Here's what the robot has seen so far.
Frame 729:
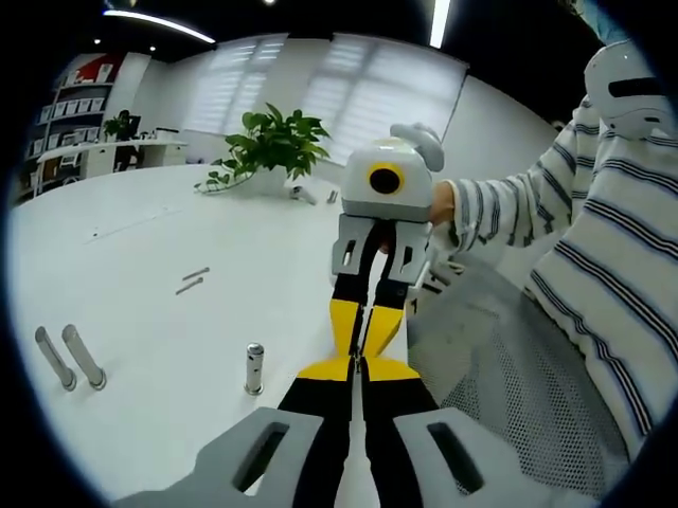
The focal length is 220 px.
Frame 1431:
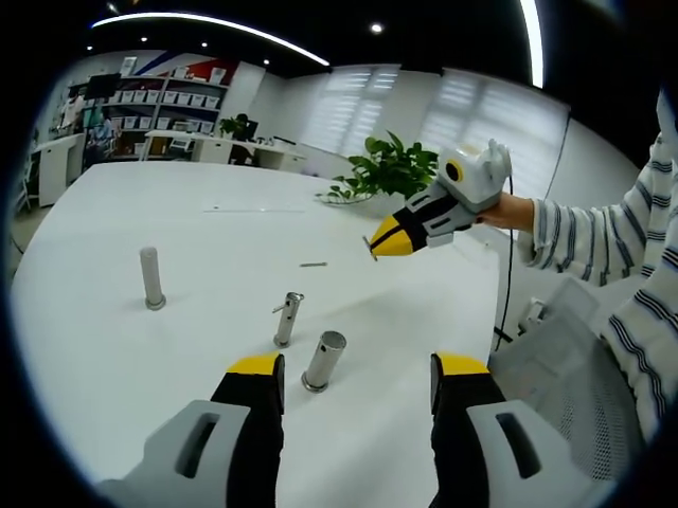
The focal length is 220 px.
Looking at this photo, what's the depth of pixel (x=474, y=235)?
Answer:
214 cm.
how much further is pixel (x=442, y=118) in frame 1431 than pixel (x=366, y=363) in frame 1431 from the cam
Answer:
193 cm.
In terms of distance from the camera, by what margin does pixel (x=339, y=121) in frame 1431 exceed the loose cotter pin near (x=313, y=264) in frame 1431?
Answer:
272 cm.
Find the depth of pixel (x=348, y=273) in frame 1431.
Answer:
40 cm.
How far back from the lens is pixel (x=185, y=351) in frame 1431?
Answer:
15 cm.
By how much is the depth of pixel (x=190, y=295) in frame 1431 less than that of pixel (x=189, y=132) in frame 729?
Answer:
223 cm.
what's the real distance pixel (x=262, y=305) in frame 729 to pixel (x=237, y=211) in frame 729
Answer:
39 cm.
